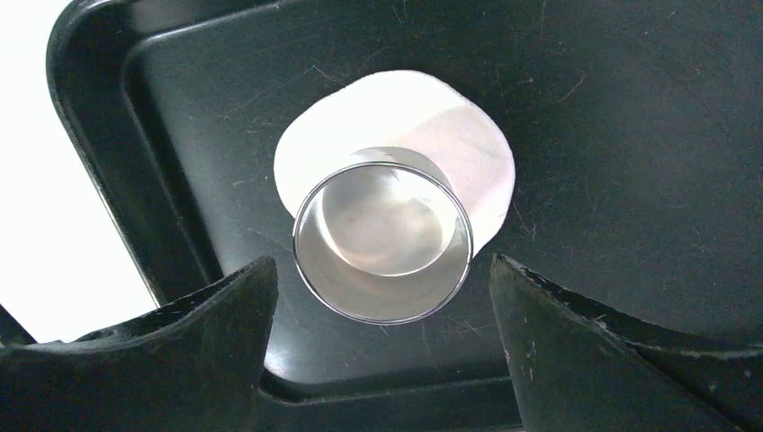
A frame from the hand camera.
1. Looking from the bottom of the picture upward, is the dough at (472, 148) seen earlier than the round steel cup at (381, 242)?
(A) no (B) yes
A
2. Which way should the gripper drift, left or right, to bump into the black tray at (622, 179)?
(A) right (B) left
A
